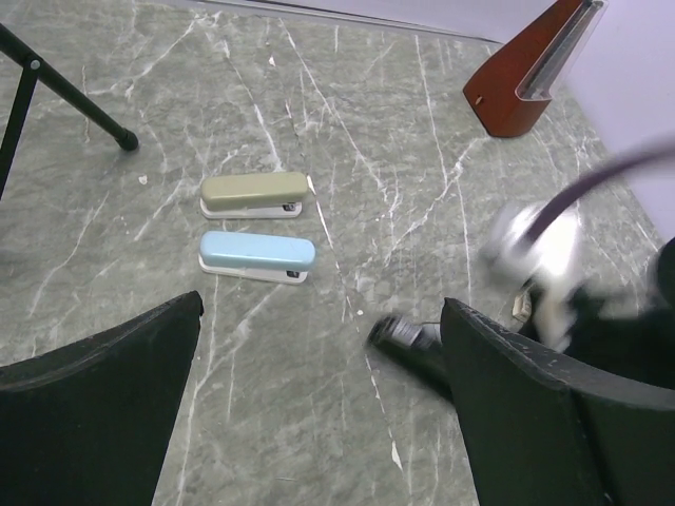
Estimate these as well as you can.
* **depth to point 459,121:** 632 millimeters.
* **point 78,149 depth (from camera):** 404 millimeters.
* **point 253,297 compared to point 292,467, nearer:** Point 292,467.
